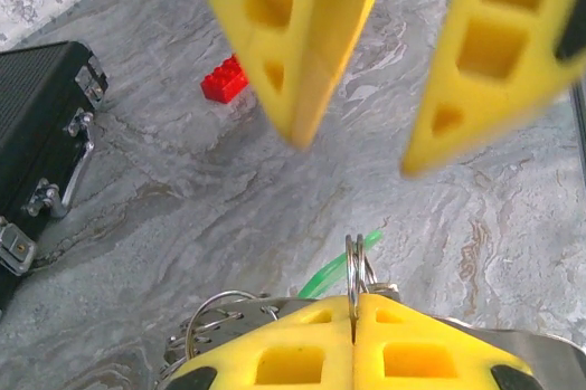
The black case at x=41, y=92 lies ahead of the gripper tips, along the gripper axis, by 303 mm.
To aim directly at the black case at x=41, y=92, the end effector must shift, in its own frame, down.
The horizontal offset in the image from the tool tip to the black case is 275 mm left.
